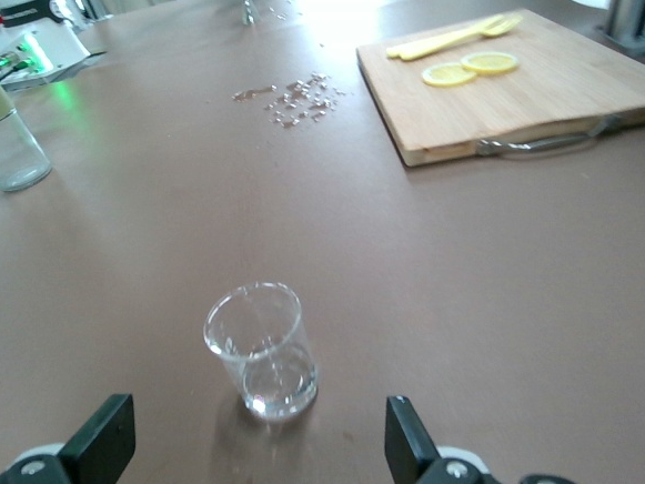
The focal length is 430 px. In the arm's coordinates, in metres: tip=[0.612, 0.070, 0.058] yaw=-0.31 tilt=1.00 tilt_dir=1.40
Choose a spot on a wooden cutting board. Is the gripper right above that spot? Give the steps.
Wooden cutting board: pixel (570, 81)
Where the gripper would land: (300, 474)
Offset right in the image: about 0.276 m
Offset up in the image: about 0.322 m
Image right, in the arm's axes = (cos(yaw), sin(yaw)) = (cos(-0.31), sin(-0.31)) = (0.952, -0.305)
Image up, in the arm's axes = (-sin(yaw), cos(yaw)) = (0.305, 0.952)
Move = offset right * image right + offset up * image up = 0.276 * (0.952, -0.305) + 0.322 * (0.305, 0.952) = (0.361, 0.222) m
Goal = tip + move = (0.612, 0.070) + (0.361, 0.222) = (0.973, 0.292) m
Length of the move = sqrt(0.361^2 + 0.222^2) = 0.424 m
Lined up (within 0.02 m)? 0.424 >= 0.02, so no
